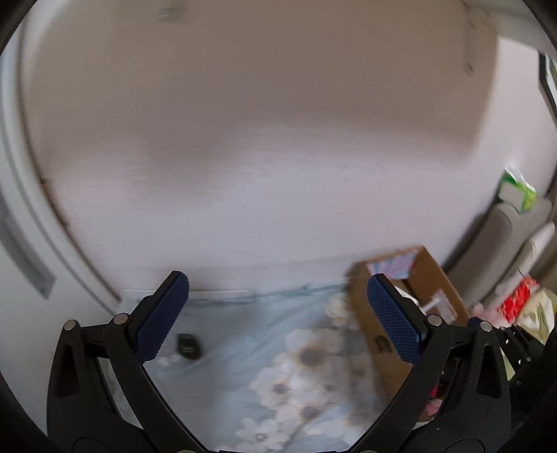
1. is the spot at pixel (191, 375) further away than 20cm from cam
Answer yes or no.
yes
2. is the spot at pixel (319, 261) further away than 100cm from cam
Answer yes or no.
no
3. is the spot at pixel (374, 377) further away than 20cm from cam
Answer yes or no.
yes
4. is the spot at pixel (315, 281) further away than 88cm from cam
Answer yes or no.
no
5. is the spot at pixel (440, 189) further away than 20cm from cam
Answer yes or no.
yes
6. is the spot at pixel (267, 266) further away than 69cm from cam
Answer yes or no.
no
